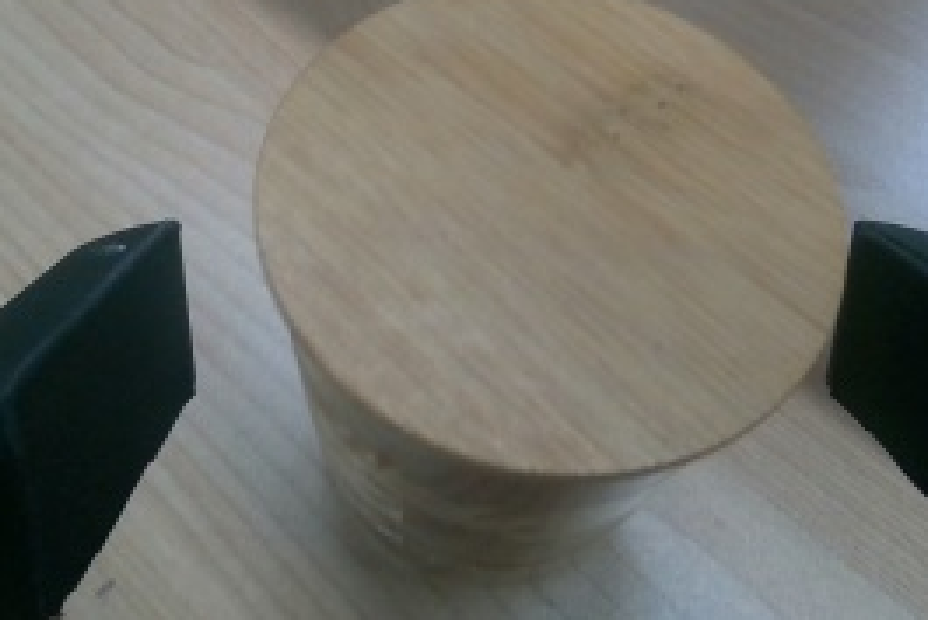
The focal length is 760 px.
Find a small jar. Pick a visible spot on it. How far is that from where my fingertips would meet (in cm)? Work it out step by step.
Where the fingertips would meet: pixel (508, 251), depth ≈ 11.2 cm
Small jar: pixel (548, 222), depth ≈ 9.3 cm
Ahead = object depth - fingertip depth = 9.3 - 11.2 = -1.9 cm
Right of the fingertips ≈ 0.3 cm
Down from the fingertips ≈ -0.5 cm
Total distance = √(ahead² + right² + down²) = √((-1.9)² + 0.3² + (-0.5)²) = 2.0 cm
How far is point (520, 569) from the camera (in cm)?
13.4
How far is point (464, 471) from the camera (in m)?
0.08
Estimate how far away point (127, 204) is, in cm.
17.9
